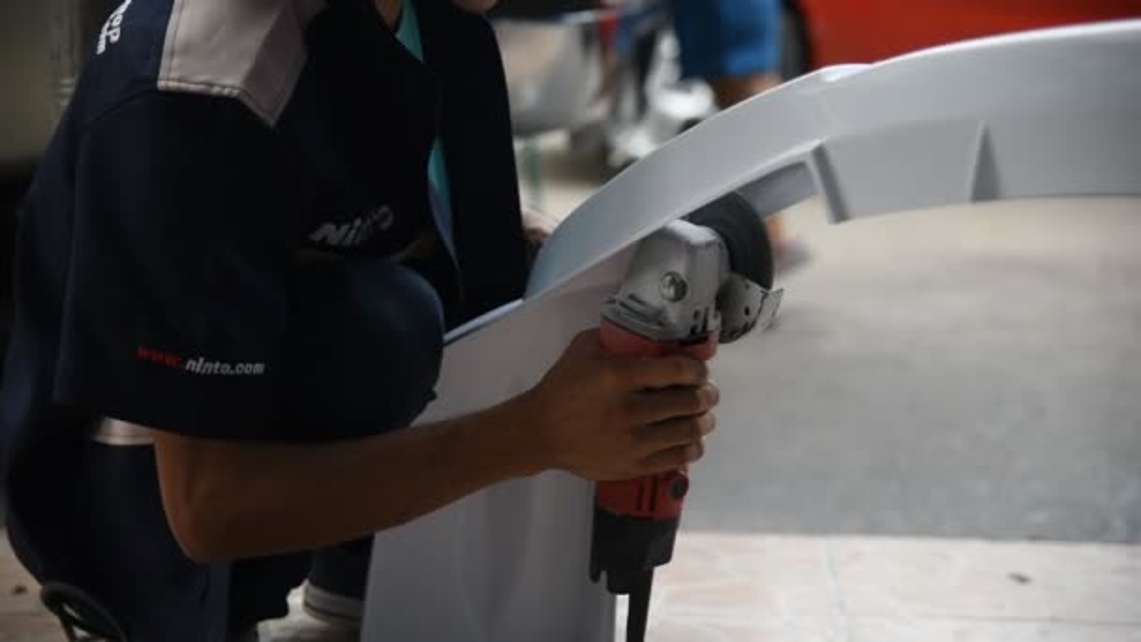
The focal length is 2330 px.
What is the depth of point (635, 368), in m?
1.640
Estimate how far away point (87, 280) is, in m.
1.619
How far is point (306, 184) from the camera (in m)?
1.668
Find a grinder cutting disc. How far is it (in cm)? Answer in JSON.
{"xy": [740, 237], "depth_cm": 173.9}
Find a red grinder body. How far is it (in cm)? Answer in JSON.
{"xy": [640, 498], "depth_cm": 176.4}
